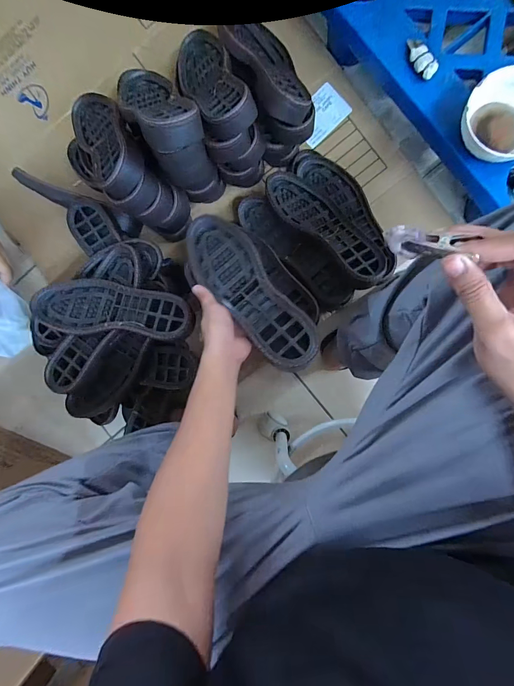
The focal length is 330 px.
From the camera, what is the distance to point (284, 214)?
1.970 ft

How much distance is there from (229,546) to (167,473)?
9.9cm

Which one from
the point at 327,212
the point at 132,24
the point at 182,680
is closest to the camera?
the point at 182,680

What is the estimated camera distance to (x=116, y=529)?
337 millimetres

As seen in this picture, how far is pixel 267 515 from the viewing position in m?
0.341

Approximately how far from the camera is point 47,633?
0.306 meters

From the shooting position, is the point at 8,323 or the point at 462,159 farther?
the point at 8,323

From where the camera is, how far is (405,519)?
0.952ft

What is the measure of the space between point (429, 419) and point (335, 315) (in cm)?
38.3

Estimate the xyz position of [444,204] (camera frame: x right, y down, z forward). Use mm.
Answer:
(371, -274, 656)

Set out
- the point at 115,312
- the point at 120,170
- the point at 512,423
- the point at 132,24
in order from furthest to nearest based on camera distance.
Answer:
the point at 132,24 → the point at 115,312 → the point at 120,170 → the point at 512,423

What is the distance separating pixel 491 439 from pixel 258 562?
23.3 centimetres

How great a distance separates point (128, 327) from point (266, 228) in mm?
315

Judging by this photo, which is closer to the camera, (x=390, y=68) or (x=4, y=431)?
(x=390, y=68)

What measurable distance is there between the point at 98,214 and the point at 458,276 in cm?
58.8

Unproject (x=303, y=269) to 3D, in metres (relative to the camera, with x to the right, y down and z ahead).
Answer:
(0.085, -0.135, 0.613)

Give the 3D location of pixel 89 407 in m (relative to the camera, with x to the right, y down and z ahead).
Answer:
(-0.299, 0.114, 0.592)

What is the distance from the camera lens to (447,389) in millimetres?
288

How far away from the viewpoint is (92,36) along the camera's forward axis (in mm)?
688

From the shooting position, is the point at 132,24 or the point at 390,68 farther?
the point at 132,24

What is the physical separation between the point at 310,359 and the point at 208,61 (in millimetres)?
550

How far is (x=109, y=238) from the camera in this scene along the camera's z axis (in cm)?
60.4

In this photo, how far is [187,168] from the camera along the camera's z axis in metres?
0.541
